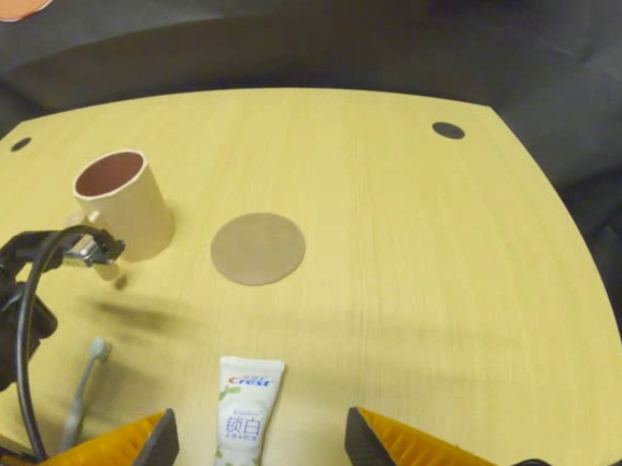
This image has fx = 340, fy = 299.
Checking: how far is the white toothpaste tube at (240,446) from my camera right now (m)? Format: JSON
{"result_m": 0.203}
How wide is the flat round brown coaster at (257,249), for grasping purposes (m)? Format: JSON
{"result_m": 0.096}
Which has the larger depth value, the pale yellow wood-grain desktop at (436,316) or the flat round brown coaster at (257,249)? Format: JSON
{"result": "flat round brown coaster"}
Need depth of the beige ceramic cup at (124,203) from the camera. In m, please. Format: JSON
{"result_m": 0.287}
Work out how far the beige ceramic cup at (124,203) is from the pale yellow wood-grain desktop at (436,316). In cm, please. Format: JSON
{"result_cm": 30.2}
